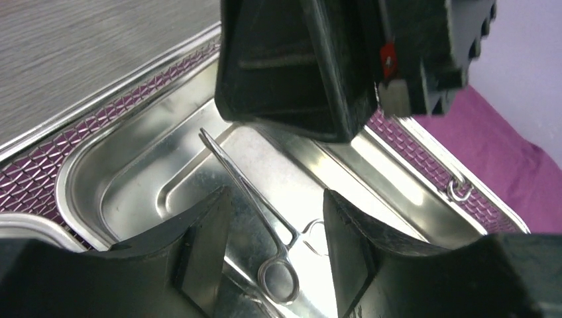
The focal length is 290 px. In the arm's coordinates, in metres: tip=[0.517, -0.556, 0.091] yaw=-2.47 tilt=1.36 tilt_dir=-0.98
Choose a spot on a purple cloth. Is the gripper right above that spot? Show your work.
Purple cloth: pixel (509, 163)
Spot straight below the gripper: (276, 195)
Offset right in the image ≈ 0.300 m
Offset up in the image ≈ 0.093 m
Image right, in the arm's axes = (cos(yaw), sin(yaw)) = (cos(-2.47), sin(-2.47)) = (-0.783, -0.622)
Image up, in the arm's axes = (-sin(yaw), cos(yaw)) = (0.622, -0.783)
Move = offset right × image right + offset up × image up = 0.300 × (-0.783, -0.622) + 0.093 × (0.622, -0.783) = (-0.177, -0.259) m
New position = tip + move = (0.517, -0.556) + (-0.177, -0.259) = (0.340, -0.815) m
Length of the move = √((-0.177)² + (-0.259)²) = 0.314 m
Lined up (within 0.02 m)? 0.314 ≥ 0.02, so no
